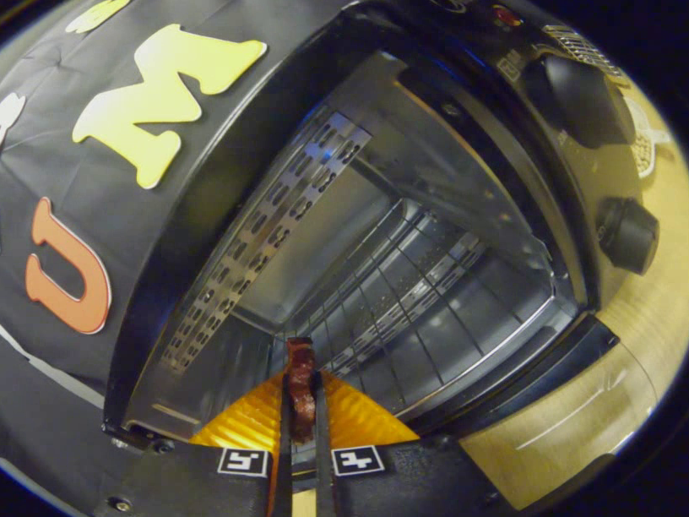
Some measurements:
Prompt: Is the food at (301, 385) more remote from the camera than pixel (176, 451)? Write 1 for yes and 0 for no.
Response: 1

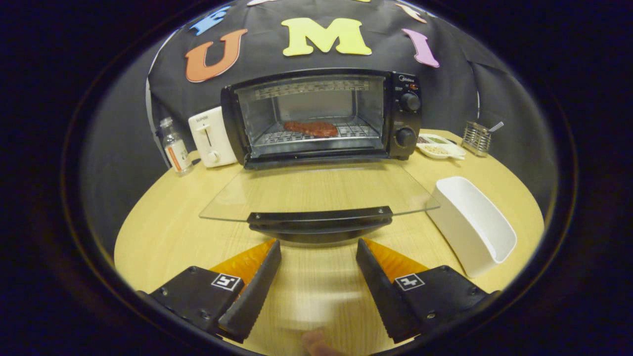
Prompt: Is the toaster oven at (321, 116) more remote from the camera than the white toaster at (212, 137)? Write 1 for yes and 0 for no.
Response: 1

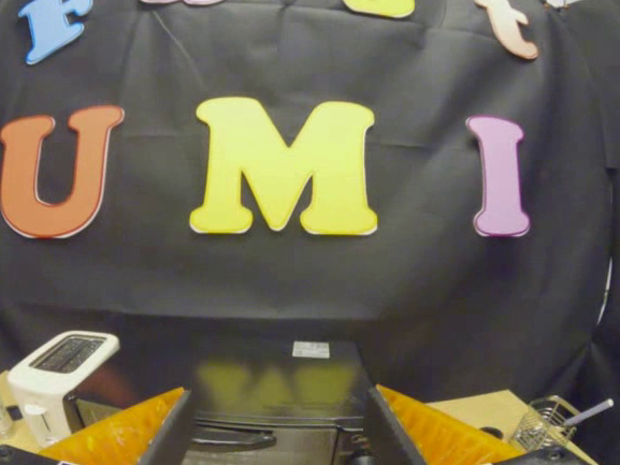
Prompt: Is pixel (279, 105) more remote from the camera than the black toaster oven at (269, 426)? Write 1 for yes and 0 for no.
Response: 1

